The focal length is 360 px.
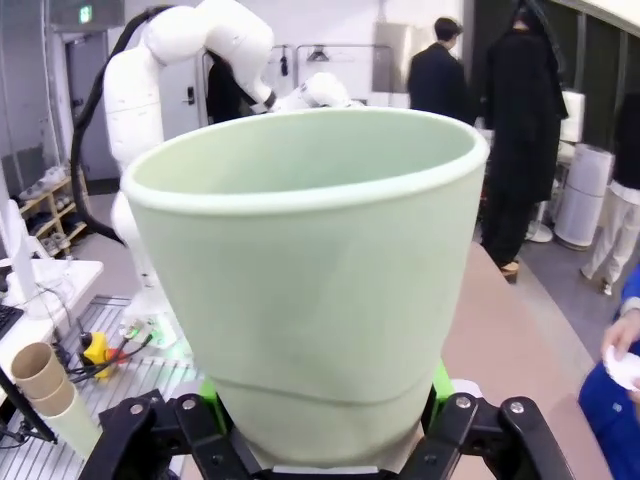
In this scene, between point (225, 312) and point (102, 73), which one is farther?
point (102, 73)

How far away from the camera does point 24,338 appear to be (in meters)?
0.67

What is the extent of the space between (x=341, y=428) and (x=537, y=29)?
7.654ft

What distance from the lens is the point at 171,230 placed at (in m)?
0.06

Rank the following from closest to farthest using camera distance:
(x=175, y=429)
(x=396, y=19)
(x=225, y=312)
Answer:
(x=225, y=312)
(x=175, y=429)
(x=396, y=19)

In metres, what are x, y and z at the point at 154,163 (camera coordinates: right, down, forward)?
(-0.046, -0.023, 0.088)

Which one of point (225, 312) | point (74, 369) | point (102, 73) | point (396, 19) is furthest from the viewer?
point (396, 19)

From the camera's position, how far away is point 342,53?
3.43 m

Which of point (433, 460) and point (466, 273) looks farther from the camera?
point (466, 273)

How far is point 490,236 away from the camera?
2.28 m

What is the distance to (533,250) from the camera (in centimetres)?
256.1

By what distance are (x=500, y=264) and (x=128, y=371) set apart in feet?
7.43

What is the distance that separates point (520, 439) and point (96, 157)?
16.530ft

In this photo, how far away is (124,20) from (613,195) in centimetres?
502.5

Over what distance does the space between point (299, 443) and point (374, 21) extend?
405.3cm

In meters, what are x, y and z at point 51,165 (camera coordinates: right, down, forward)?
(-2.583, -0.797, 2.671)

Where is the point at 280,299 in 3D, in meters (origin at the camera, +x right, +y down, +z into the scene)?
(-0.008, 0.008, 0.061)

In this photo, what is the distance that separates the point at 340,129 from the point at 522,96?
2.06 metres

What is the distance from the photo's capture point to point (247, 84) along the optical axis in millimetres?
724

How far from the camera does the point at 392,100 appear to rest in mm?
3710

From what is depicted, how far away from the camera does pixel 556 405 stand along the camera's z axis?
0.45m

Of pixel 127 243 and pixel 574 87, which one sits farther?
pixel 574 87

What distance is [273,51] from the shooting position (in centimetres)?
336.4
